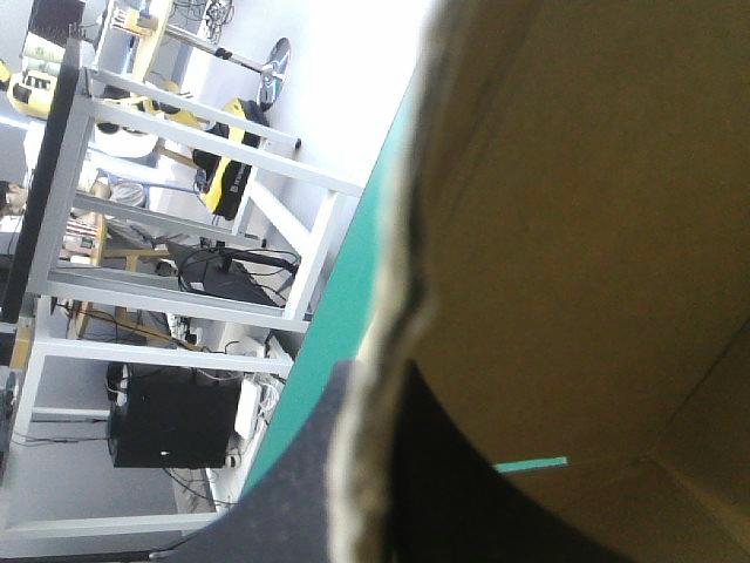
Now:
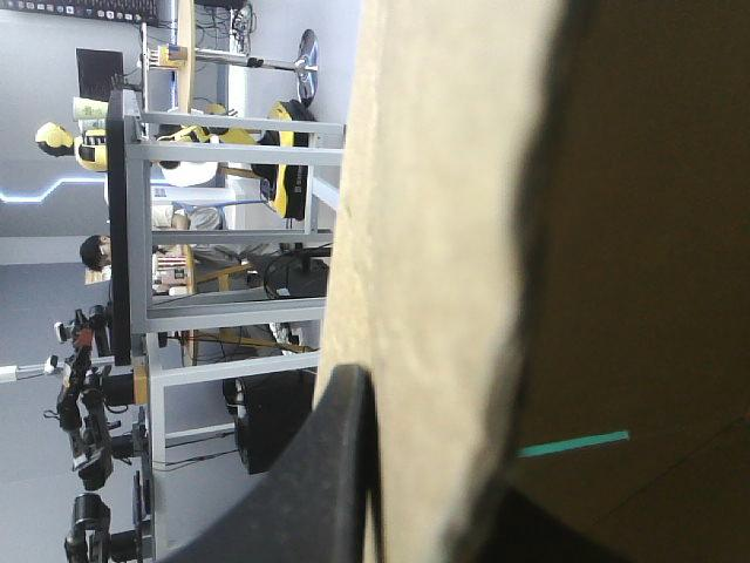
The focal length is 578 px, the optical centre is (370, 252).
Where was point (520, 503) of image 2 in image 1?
on the gripper
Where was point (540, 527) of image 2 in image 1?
on the gripper
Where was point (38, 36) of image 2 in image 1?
out of view
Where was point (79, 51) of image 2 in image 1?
out of view
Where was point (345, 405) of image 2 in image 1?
on the gripper
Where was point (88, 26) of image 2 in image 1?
out of view
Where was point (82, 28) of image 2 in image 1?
out of view
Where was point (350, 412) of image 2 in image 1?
on the gripper
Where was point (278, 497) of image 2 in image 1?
on the gripper
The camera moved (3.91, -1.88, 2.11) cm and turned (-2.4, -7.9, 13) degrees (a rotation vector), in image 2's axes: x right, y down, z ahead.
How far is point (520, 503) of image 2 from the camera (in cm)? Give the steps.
Same point in image 1: it moves with the camera, so can't triangulate
Depth by eye: about 6.9 cm
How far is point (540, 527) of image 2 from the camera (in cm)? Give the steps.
Same point in image 1: it moves with the camera, so can't triangulate
Depth by eye: about 6.4 cm
